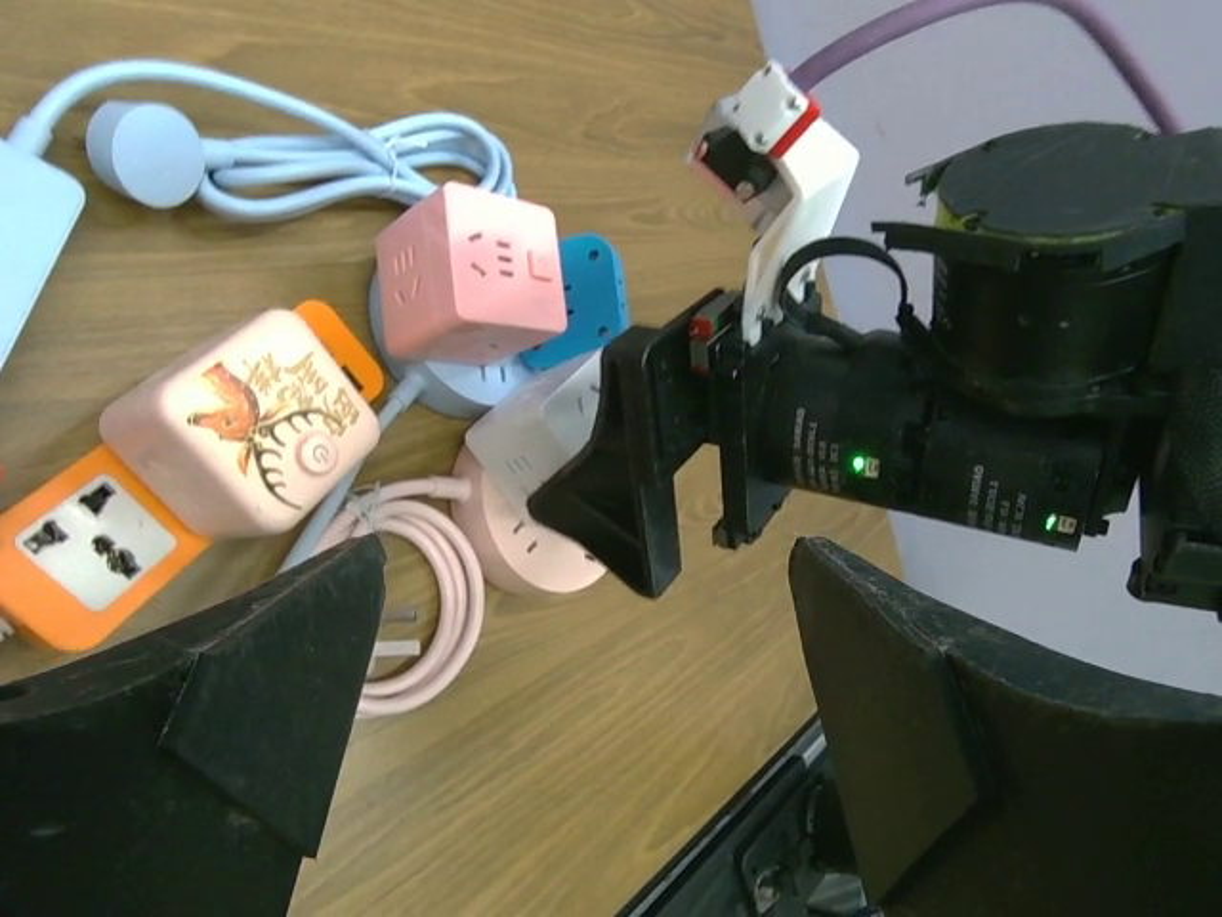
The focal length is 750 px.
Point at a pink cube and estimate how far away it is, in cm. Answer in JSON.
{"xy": [468, 262], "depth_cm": 30.1}
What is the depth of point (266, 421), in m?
0.229
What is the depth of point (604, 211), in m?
0.508
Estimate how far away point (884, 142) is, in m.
0.703
